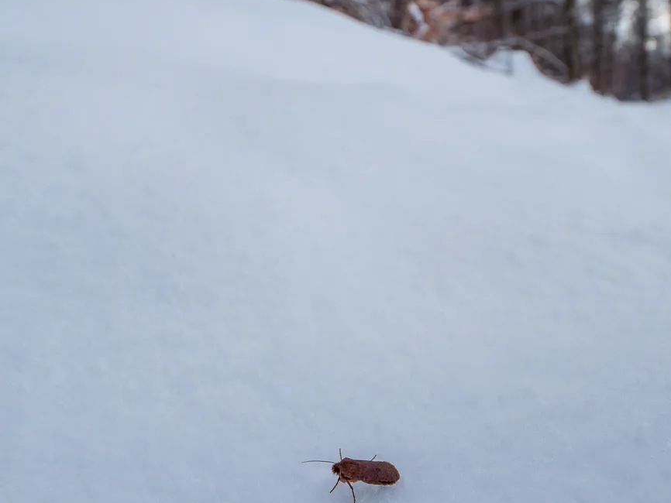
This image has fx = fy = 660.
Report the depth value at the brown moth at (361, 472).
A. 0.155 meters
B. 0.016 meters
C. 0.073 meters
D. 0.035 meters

A.

